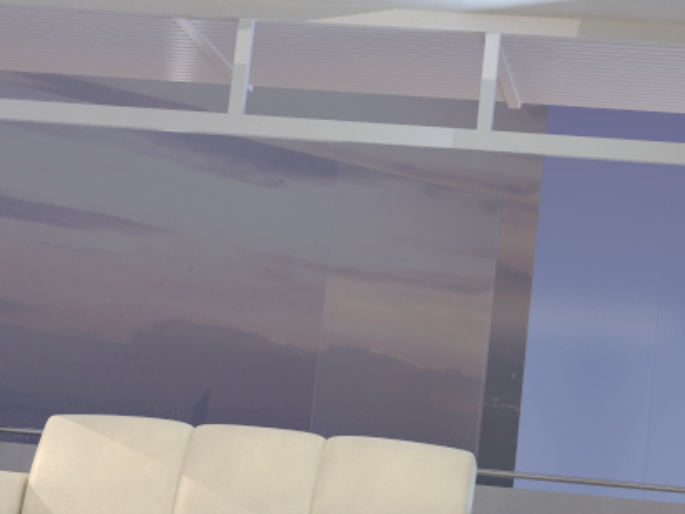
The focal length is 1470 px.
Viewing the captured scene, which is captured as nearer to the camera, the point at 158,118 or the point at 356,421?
the point at 356,421

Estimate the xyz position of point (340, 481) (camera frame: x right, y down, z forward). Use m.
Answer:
(-0.01, 0.93, 6.09)

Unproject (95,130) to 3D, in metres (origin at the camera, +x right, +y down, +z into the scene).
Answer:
(-2.24, -1.15, 14.02)

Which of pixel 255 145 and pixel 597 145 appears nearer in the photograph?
pixel 597 145

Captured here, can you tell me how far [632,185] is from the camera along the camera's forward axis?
8.65m

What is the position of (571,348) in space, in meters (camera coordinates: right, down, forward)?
(1.34, 0.53, 8.55)

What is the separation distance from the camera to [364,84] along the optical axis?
34.4 ft

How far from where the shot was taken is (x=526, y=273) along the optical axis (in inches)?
342

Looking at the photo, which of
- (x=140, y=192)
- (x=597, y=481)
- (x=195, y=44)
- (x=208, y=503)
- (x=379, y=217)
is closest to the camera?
(x=208, y=503)

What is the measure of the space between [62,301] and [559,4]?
658 centimetres

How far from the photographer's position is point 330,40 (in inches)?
379

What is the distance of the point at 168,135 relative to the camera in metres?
14.3

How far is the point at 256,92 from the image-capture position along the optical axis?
15285mm

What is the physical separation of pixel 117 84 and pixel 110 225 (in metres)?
1.50

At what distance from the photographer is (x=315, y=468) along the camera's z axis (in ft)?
20.3

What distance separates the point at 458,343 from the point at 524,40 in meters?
1.94

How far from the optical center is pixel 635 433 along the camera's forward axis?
8.38 meters

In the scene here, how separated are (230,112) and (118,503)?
141 inches

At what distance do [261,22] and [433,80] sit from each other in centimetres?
142

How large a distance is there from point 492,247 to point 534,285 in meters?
0.34

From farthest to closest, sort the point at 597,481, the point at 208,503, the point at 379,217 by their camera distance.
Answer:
1. the point at 379,217
2. the point at 597,481
3. the point at 208,503

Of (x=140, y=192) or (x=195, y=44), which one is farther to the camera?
(x=140, y=192)

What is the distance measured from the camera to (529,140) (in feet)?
28.9
